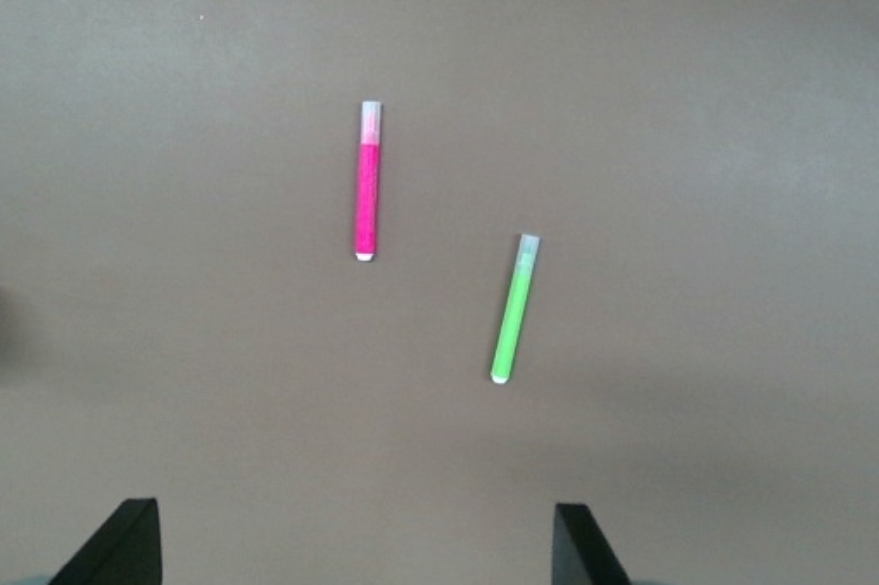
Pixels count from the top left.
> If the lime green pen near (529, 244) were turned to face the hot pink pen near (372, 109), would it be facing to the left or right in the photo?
left
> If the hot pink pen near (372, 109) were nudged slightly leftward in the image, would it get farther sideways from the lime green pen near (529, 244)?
yes
